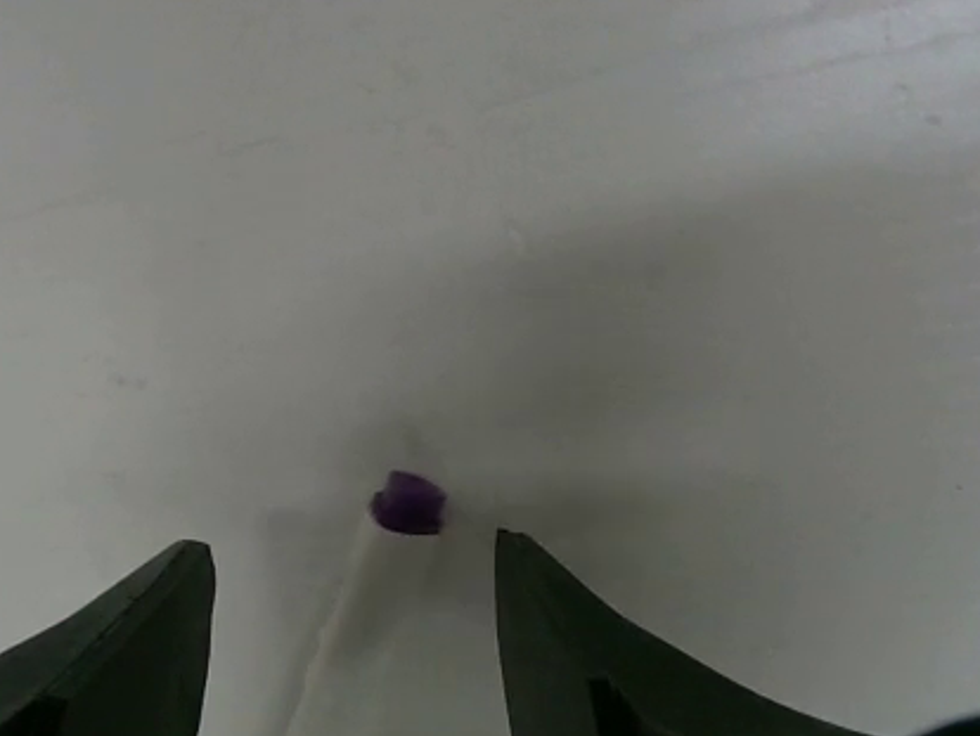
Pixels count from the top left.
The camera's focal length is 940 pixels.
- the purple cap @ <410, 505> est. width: 1.2 cm
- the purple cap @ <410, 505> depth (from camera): 15.7 cm
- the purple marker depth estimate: 16.4 cm
